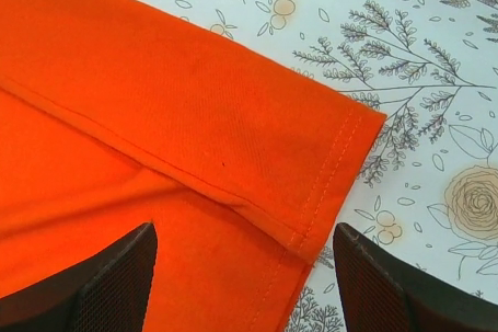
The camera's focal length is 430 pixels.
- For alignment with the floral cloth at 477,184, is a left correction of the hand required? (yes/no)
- no
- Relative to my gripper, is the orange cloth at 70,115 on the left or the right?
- left
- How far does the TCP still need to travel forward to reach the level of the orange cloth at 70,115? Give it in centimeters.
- approximately 11.1 cm
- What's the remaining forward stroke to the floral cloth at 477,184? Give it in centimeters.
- approximately 6.3 cm
